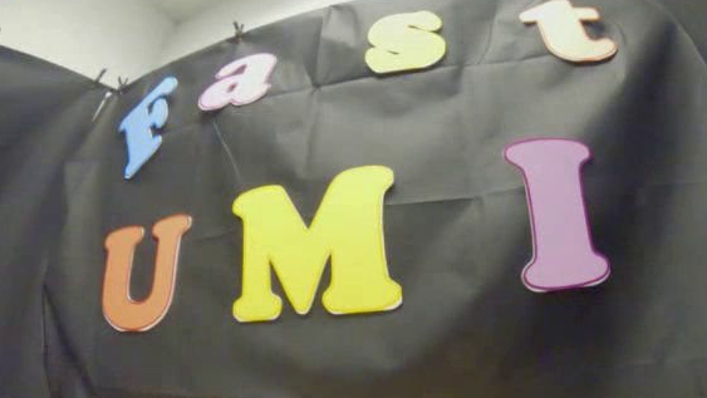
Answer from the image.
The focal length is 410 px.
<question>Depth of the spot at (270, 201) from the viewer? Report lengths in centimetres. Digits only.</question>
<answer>89.5</answer>
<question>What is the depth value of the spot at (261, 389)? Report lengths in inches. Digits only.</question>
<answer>27.6</answer>
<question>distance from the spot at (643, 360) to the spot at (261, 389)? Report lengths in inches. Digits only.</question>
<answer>28.7</answer>
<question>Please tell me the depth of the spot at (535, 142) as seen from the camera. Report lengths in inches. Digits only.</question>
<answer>27.7</answer>
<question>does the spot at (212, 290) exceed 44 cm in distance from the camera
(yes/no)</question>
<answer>yes</answer>
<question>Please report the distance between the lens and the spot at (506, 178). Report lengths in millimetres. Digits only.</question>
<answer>723</answer>
